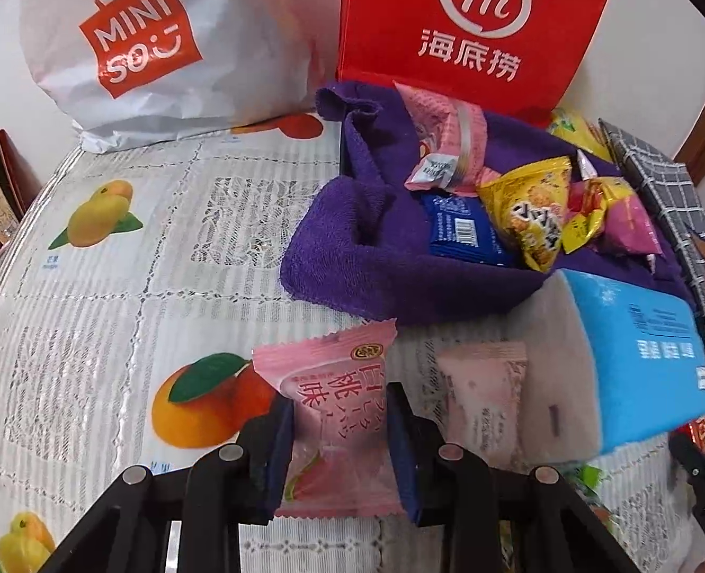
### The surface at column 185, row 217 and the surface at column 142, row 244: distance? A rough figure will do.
Roughly 33 millimetres.

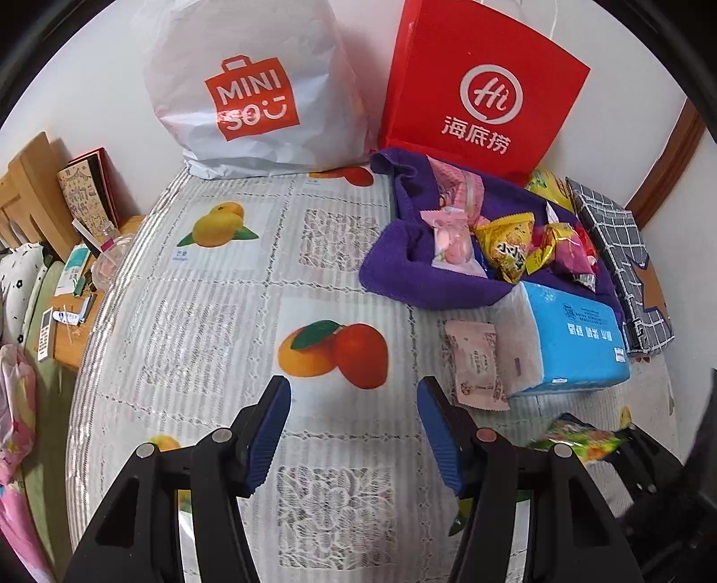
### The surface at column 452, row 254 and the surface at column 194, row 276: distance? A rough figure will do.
Roughly 229 millimetres.

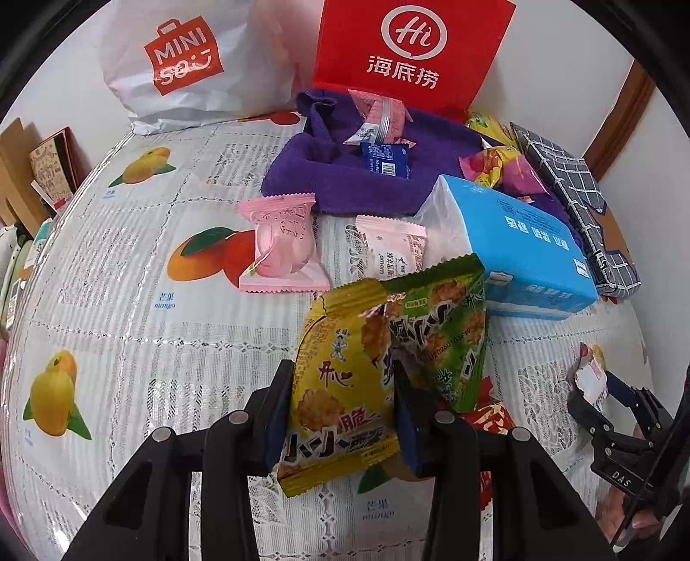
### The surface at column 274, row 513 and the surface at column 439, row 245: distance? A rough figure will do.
Roughly 186 millimetres.

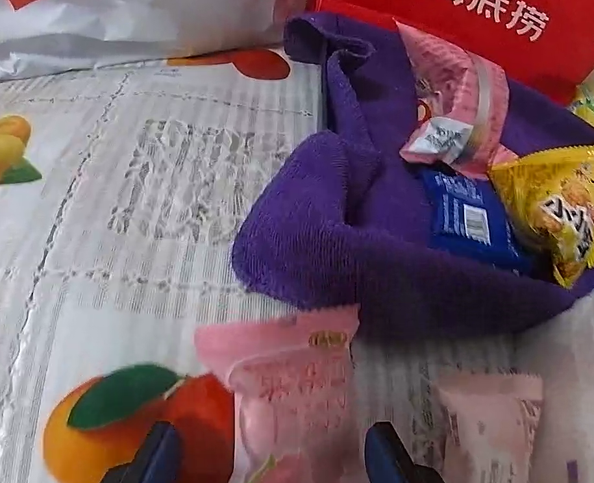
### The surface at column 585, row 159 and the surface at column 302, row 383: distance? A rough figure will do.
Roughly 176 millimetres.

